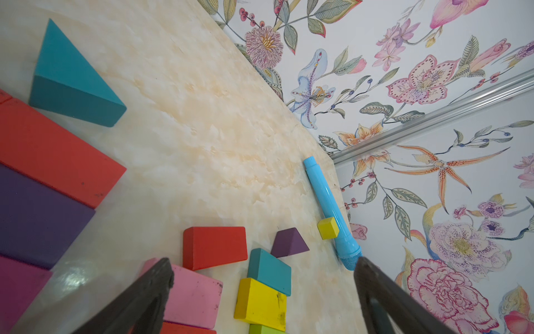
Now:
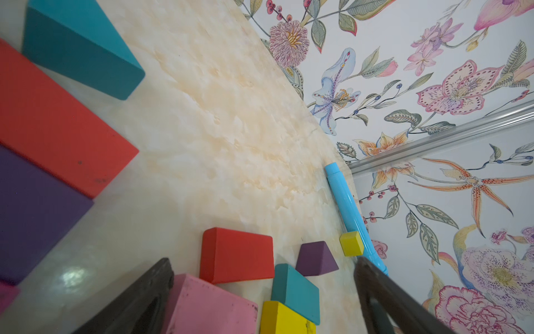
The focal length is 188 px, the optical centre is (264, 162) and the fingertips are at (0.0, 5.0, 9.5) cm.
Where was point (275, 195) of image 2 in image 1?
[251, 191]
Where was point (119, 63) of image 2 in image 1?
[106, 103]
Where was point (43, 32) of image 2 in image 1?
[47, 89]
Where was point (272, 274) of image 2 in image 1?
[246, 257]
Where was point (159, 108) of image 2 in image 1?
[141, 129]
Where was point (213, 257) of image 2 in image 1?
[192, 250]
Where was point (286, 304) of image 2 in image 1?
[258, 279]
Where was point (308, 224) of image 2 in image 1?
[284, 214]
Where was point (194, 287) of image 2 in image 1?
[177, 275]
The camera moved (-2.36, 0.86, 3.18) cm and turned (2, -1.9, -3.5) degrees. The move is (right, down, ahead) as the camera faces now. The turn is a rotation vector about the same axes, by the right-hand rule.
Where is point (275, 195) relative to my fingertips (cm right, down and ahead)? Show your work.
In image 1: (251, 191)
Lens distortion: small
With the camera's turn undone = (251, 191) rotated by (-2, 1.9, 3.5) degrees = (255, 197)
Disparity in x = 255 − 275 = -20 px
Pixels from centre = 255 − 264 = -9 px
Depth = (focal length × move right − pixels from centre × move ahead) ÷ disparity = (188 × (-2.36) − (-9) × 3.18) ÷ (-20) = (-443.68 − (-28.62)) ÷ (-20) = -415.06 ÷ (-20) = 20.8 cm
Right of the camera ≈ 1.2 cm
Down from the camera ≈ 3.4 cm
From the fingertips = (right, down, depth) − fingertips = (1.2, 3.4, 20.8) − (0.0, 5.0, 9.5) = (1.2, -1.6, 11.3) cm
Between the fingers? no
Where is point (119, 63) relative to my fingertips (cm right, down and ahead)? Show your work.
In image 1: (106, 103)
Lens distortion: small
With the camera's turn undone = (106, 103) rotated by (-2, 1.9, 3.5) degrees = (121, 103)
Disparity in y = 103 − 63 = 40 px
Pixels from centre = 103 − 162 = -59 px
Depth = (focal length × move down − pixels from centre × move ahead) ÷ disparity = (188 × 0.86 − (-59) × 3.18) ÷ 40 = (161.68 − (-187.62)) ÷ 40 = 349.3 ÷ 40 = 8.7 cm
Right of the camera ≈ -6.8 cm
Down from the camera ≈ -4.3 cm
From the fingertips = (right, down, depth) − fingertips = (-6.8, -4.3, 8.7) − (0.0, 5.0, 9.5) = (-6.8, -9.3, -0.8) cm
Between the fingers? no
